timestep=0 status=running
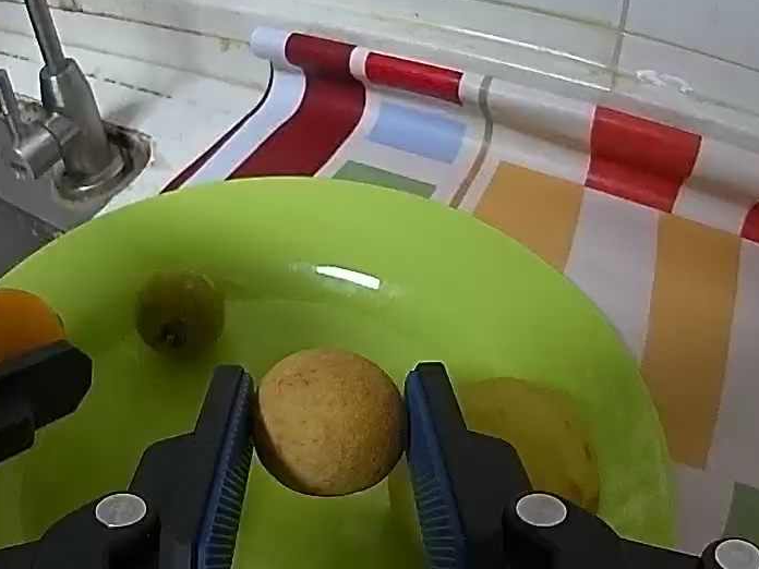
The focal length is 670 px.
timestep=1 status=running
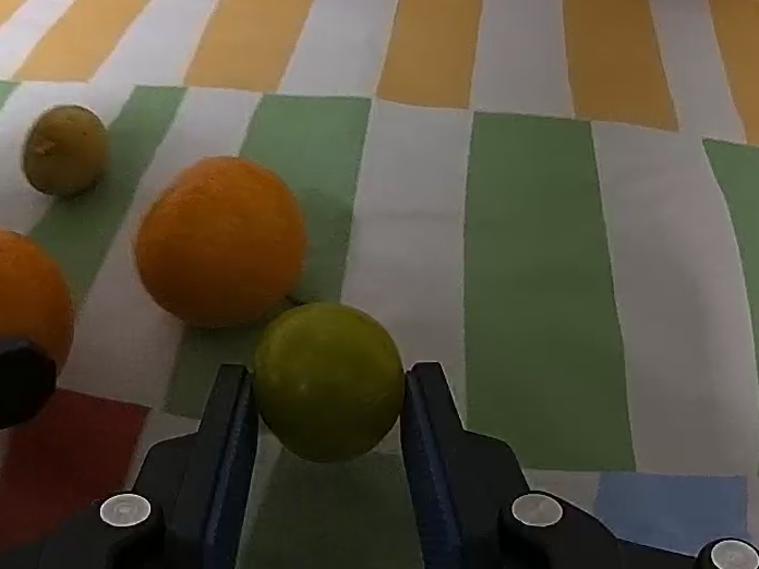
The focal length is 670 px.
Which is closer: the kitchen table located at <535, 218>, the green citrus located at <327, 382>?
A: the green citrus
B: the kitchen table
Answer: A: the green citrus
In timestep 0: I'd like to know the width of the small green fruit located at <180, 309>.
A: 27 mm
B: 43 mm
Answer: A: 27 mm
